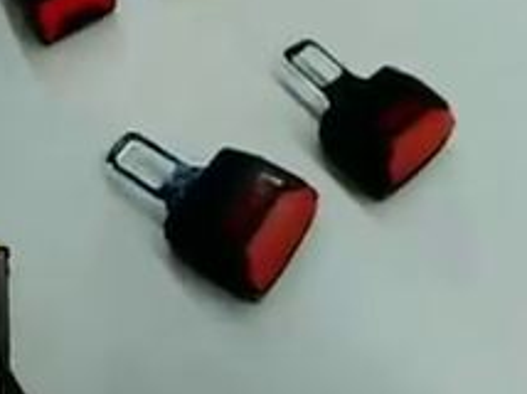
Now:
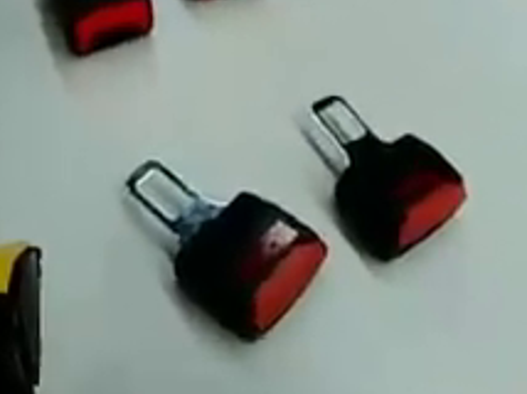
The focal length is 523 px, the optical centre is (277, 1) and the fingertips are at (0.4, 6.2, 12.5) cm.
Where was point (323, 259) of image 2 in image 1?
[316, 205]
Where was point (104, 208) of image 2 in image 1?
[88, 185]
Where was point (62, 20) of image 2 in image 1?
[27, 13]
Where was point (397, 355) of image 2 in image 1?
[405, 294]
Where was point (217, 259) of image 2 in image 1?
[206, 220]
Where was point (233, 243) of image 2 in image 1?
[220, 201]
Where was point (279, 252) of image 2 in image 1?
[268, 203]
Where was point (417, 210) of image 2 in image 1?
[404, 143]
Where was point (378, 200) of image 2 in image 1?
[363, 138]
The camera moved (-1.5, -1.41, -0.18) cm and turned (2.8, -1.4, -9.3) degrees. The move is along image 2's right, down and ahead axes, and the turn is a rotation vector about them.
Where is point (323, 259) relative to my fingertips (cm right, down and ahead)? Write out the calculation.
Same point in image 1: (316, 205)
Lens distortion: too large to triangulate
Depth by eye ≈ 20.2 cm
Right of the camera ≈ 2.0 cm
Down from the camera ≈ 11.0 cm
Offset = (right, down, depth) - fingertips = (2.0, 11.0, 20.2) - (0.4, 6.2, 12.5) = (1.6, 4.8, 7.7) cm
If I closed now, would that point be between the fingertips? no
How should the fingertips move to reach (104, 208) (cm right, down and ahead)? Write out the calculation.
Same point in image 1: (88, 185)
Lens distortion: too large to triangulate
Depth by eye ≈ 21.8 cm
Right of the camera ≈ -8.0 cm
Down from the camera ≈ 9.5 cm
Offset = (right, down, depth) - fingertips = (-8.0, 9.5, 21.8) - (0.4, 6.2, 12.5) = (-8.4, 3.3, 9.3) cm
If I closed now, would that point be between the fingertips? no
